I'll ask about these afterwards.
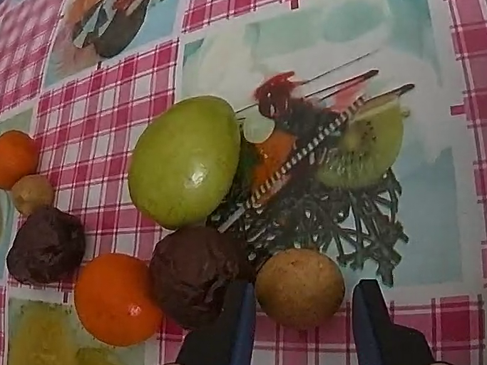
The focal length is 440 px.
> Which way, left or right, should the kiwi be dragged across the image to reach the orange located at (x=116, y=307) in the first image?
left
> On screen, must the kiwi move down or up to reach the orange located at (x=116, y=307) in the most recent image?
down
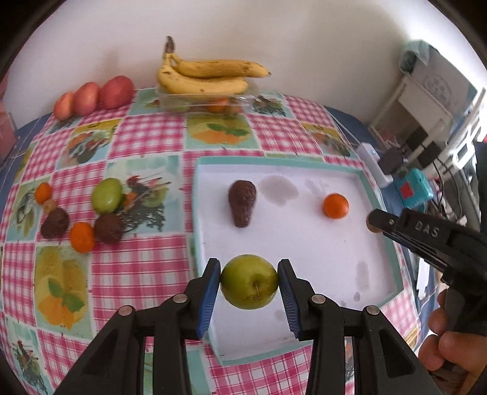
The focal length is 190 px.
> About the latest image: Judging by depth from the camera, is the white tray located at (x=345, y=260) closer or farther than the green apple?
farther
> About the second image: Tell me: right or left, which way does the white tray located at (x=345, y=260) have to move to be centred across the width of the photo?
left
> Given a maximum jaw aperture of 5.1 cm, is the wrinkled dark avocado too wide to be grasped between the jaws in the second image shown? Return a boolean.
false
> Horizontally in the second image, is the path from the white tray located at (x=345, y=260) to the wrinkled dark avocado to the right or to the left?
left
